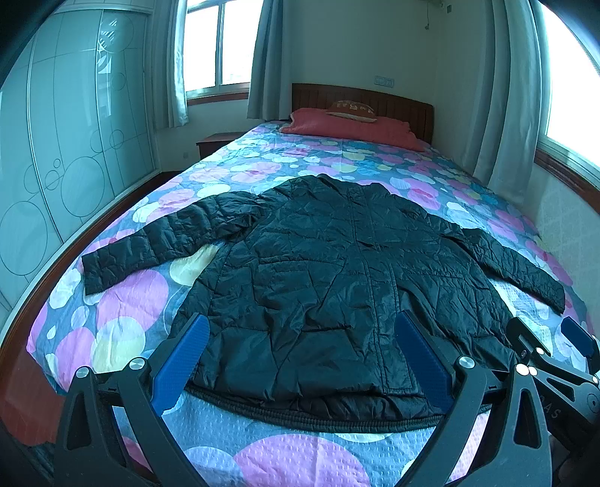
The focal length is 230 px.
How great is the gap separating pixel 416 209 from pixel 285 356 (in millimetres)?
506

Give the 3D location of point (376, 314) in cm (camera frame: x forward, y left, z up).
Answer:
(29.3, -9.9, -8.8)

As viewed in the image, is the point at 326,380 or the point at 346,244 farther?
the point at 346,244

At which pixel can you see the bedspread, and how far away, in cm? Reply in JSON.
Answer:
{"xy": [124, 300], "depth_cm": 29.1}

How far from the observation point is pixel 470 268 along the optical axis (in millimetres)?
390

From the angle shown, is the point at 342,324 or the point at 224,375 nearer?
the point at 224,375

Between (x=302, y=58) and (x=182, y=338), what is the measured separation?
83.97 inches

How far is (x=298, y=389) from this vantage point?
207mm

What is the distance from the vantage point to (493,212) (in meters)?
0.657

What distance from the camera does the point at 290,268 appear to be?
0.359m

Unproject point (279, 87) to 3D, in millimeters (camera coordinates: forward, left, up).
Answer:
(1496, 190, 1294)

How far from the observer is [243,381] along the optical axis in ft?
0.691

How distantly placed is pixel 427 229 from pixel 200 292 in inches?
19.82

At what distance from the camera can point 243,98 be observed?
166.8 centimetres

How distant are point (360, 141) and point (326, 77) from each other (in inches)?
31.47

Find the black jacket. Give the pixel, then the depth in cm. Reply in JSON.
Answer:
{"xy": [338, 285], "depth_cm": 33.2}

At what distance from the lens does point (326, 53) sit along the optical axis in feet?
4.553

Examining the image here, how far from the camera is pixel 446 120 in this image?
1.308 meters

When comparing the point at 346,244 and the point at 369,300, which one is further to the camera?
the point at 346,244
